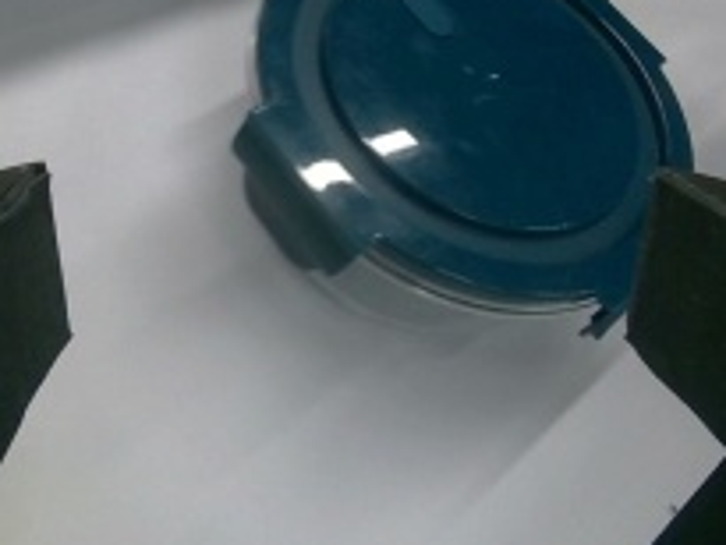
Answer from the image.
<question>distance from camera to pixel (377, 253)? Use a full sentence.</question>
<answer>The camera sees pixel (377, 253) at a depth of 20.2 centimetres.</answer>
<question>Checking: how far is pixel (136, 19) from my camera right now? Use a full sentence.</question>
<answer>In this image, the depth of pixel (136, 19) is roughly 29.0 centimetres.</answer>
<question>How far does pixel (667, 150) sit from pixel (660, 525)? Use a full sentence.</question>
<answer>distance from pixel (660, 525) to pixel (667, 150) is roughly 12.6 centimetres</answer>
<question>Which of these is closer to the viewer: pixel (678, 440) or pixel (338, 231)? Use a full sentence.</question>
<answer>Measured from the camera, the closer of pixel (678, 440) and pixel (338, 231) is pixel (338, 231).</answer>
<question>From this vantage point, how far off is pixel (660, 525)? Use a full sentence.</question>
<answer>In this image, the depth of pixel (660, 525) is roughly 27.2 centimetres.</answer>
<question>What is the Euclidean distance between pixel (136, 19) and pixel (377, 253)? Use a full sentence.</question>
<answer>In the real scene, pixel (136, 19) and pixel (377, 253) are separated by 15.9 centimetres, point to point.</answer>
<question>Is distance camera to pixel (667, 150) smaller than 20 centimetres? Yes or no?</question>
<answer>No.</answer>
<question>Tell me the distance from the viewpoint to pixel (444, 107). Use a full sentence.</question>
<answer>From the viewpoint of this photo, pixel (444, 107) is 22.7 centimetres away.</answer>
